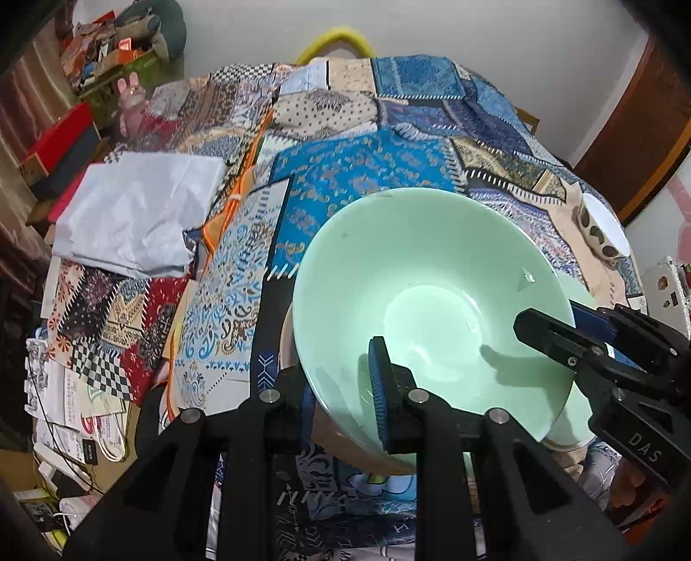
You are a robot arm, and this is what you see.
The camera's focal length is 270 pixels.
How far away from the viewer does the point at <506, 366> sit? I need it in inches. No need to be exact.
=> 5 in
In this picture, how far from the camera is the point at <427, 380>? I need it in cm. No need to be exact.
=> 13 cm
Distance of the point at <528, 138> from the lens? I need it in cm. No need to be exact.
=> 52 cm
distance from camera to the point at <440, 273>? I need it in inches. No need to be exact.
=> 6 in
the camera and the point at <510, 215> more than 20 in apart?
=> No
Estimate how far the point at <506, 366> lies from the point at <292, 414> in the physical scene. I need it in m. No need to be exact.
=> 0.12 m
